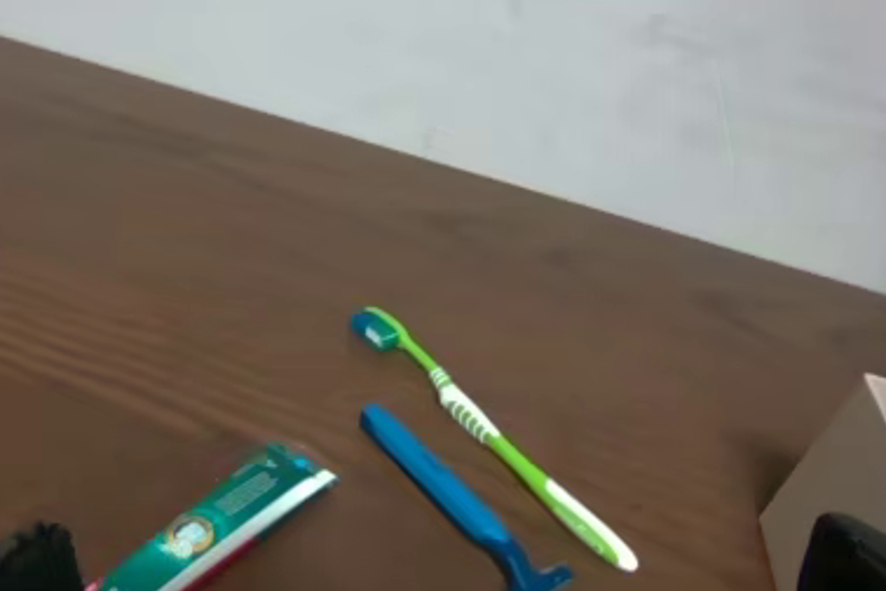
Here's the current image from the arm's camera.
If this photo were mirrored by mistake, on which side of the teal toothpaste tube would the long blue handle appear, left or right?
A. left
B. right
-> A.
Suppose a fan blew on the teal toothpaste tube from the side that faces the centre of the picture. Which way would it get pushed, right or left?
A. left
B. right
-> A.
